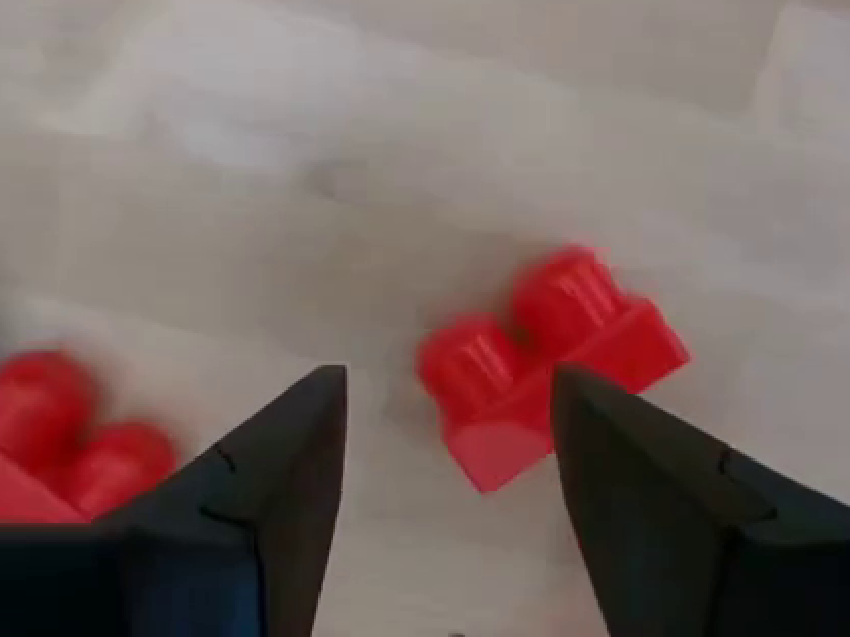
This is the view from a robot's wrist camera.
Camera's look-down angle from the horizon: 75 degrees
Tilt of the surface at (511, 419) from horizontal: 5 degrees
